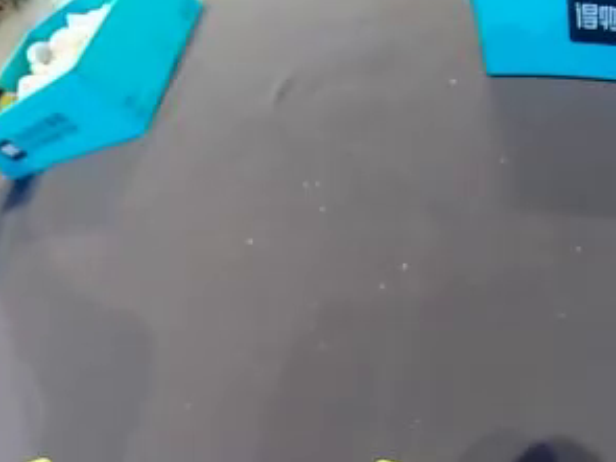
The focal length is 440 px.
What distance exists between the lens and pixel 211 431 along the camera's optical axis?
0.304 metres

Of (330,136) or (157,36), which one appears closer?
(330,136)

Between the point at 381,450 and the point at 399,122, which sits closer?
the point at 381,450

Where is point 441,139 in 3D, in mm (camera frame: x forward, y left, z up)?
(355, -114, 79)

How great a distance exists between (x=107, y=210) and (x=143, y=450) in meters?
0.298

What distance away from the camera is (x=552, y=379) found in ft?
0.775

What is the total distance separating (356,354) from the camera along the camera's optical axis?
295 mm

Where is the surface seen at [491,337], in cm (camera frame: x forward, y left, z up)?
(26.5, -12.3, -6.3)

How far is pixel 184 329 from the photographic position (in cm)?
36.3

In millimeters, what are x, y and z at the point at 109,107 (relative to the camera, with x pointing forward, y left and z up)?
(496, 237, 163)

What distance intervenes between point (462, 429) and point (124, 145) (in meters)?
0.518

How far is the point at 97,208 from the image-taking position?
51.0cm

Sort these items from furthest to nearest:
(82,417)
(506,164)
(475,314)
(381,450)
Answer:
1. (82,417)
2. (506,164)
3. (475,314)
4. (381,450)

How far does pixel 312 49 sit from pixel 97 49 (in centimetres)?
25.7

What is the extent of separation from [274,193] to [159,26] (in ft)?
1.199

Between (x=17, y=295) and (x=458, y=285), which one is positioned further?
(x=17, y=295)

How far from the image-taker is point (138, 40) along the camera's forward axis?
0.532 metres

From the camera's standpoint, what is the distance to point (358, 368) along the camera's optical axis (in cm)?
29.0

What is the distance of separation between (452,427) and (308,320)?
131 mm

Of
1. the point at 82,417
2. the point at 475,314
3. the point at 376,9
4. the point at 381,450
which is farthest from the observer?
the point at 376,9

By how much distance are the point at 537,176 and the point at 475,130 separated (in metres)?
0.067

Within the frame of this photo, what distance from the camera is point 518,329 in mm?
260

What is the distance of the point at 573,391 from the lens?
0.745ft
